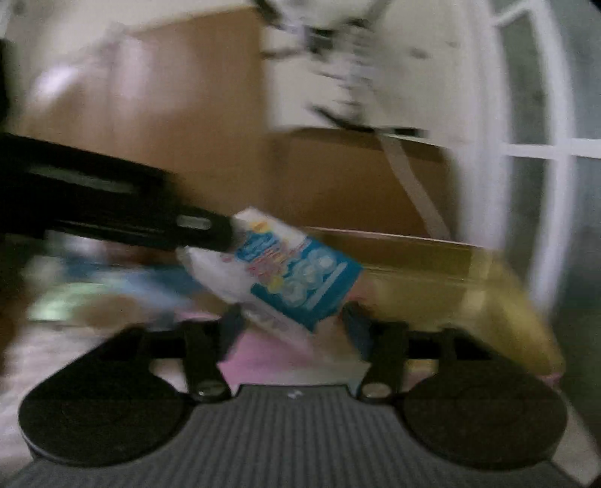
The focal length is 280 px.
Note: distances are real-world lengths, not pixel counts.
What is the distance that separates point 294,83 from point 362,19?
21.4 centimetres

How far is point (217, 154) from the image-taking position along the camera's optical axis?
0.522 metres

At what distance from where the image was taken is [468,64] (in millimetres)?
399

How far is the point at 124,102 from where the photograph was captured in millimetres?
501

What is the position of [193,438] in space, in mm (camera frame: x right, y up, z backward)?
(-19, -37, -40)

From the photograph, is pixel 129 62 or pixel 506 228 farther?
pixel 129 62

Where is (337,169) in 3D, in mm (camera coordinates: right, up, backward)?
(79, 129, -493)

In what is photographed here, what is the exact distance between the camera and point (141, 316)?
233 millimetres

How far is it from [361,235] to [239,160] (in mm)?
272

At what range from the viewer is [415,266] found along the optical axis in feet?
1.401

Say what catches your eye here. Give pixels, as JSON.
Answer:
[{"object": "pack", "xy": [286, 273]}]

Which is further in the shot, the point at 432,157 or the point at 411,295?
the point at 432,157

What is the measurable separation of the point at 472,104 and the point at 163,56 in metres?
0.657

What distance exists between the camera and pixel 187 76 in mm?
479

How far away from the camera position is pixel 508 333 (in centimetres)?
20.8

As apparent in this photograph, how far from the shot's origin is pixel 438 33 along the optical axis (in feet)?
1.382

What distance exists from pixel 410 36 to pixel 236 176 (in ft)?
1.564

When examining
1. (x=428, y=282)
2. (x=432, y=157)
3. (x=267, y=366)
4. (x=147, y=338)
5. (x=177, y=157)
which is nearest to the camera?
(x=147, y=338)
